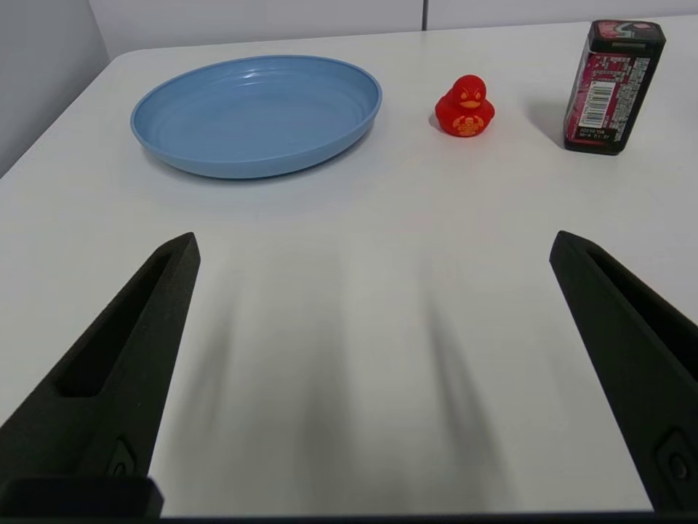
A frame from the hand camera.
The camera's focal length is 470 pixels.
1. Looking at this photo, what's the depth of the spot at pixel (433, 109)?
around 41.3 centimeters
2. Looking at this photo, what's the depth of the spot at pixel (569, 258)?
around 11.4 centimeters
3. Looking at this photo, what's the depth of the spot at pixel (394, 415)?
around 19.6 centimeters
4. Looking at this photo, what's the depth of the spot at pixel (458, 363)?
around 21.4 centimeters
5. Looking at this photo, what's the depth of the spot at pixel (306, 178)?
around 33.9 centimeters
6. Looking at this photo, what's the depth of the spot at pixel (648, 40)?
around 29.1 centimeters
